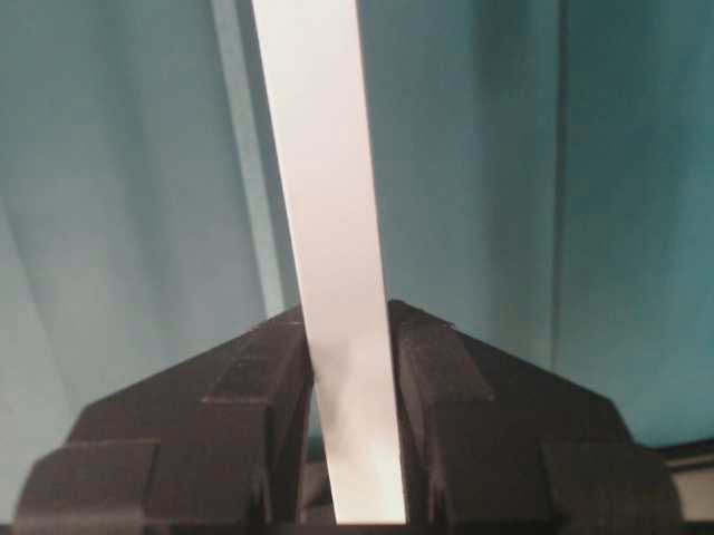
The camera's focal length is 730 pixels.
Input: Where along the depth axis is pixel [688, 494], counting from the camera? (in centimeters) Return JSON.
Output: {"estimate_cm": 49.9}
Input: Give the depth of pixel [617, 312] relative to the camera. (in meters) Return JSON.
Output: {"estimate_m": 0.475}
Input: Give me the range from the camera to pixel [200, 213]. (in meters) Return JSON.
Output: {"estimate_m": 0.426}
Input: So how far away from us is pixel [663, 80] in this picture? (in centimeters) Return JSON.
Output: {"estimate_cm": 41.1}
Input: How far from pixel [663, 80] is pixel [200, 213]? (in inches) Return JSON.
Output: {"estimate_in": 10.9}
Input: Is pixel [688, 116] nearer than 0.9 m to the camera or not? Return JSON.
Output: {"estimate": true}
